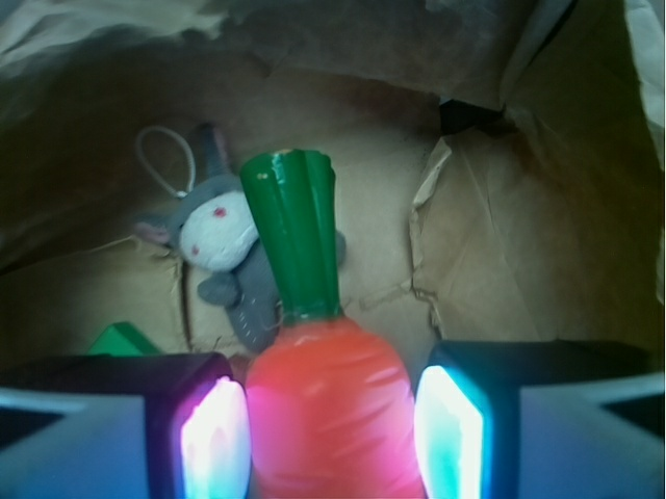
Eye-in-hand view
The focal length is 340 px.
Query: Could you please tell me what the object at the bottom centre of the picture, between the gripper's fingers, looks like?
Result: It looks like a toy carrot with a green top.
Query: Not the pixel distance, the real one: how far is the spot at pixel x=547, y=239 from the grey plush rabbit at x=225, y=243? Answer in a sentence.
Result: The distance from the spot at pixel x=547, y=239 to the grey plush rabbit at x=225, y=243 is 14.6 centimeters.
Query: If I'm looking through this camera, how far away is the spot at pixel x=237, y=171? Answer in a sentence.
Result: The range from the camera to the spot at pixel x=237, y=171 is 16.2 centimeters.
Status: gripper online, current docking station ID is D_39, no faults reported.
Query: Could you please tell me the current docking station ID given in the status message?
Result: It is D_39.
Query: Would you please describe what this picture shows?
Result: A gripper is around an orange-red toy with a green top, with a grey plush animal and a small green object behind it on crumpled brown paper.
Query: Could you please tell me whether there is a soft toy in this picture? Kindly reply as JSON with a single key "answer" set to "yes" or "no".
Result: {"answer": "yes"}
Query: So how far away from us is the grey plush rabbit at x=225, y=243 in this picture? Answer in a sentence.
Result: The grey plush rabbit at x=225, y=243 is at a depth of 11.8 centimeters.
